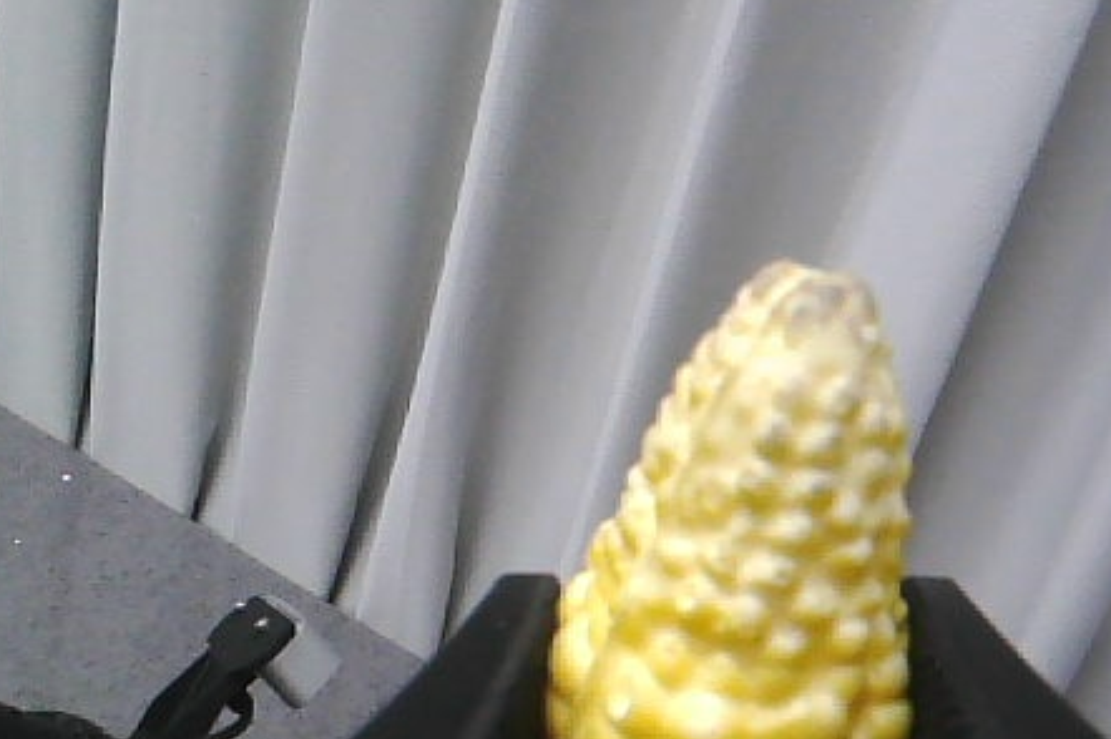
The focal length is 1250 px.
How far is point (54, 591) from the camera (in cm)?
79.6
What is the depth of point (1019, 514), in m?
0.660
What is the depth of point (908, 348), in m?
0.616
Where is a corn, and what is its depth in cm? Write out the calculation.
Position in the image: (727, 712)
Opposite edges: (559, 630), (903, 637)
Apparent span = sqrt((903 - 559)^2 + (637 - 630)^2) = 344 px
True span ≈ 2.8 cm
Depth = focal length * true span / apparent span = 1250 * 2.8 / 344 = 10.2 cm
